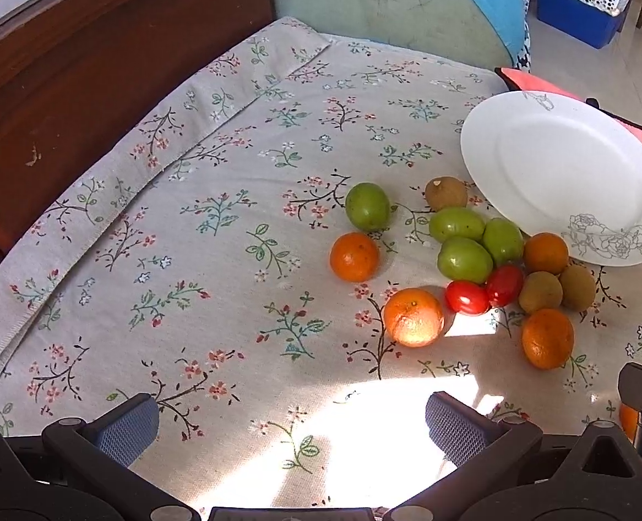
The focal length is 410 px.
**Question:** Please tell me the depth of the point at 53,91 as seen from the camera. Tell me briefly.
**Answer:** About 9.5 inches from the camera.

**Question:** Please tell me the depth of the point at 511,350 as seen from the camera. Tell me briefly.
**Answer:** About 8.7 inches from the camera.

**Question:** Please tell me the depth of the point at 511,102 as seen from the camera. Tell me briefly.
**Answer:** About 13.7 inches from the camera.

